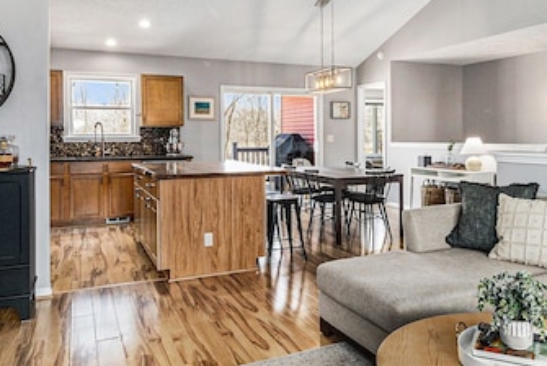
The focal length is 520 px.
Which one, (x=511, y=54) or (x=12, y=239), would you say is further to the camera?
(x=511, y=54)

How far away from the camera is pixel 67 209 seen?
7.32 meters

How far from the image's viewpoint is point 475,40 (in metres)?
6.13

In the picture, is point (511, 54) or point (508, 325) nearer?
point (508, 325)

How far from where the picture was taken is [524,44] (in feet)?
20.7

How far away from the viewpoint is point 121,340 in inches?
128

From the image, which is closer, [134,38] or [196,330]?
[196,330]

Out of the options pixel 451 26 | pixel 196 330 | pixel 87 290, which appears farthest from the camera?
pixel 451 26

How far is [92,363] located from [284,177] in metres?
3.73

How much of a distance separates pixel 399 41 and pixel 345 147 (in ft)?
7.30

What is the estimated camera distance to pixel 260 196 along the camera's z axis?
4.73m

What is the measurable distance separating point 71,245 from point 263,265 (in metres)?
2.48

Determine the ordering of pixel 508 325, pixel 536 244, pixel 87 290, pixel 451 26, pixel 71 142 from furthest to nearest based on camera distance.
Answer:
pixel 71 142 > pixel 451 26 > pixel 87 290 > pixel 536 244 > pixel 508 325

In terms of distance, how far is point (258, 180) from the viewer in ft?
15.6

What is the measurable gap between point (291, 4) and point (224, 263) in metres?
3.53

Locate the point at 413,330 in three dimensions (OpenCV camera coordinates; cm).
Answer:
(56, 58, 202)

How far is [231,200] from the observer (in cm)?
465

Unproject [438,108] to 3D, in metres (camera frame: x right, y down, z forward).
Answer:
(2.76, -1.24, 8.30)

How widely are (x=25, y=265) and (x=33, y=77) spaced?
1400 mm

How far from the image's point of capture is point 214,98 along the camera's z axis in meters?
8.35

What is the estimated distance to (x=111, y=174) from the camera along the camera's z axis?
24.6 ft

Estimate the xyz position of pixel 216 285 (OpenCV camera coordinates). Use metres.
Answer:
(-0.44, 0.82, 4.33)

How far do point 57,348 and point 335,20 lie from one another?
5.43 meters
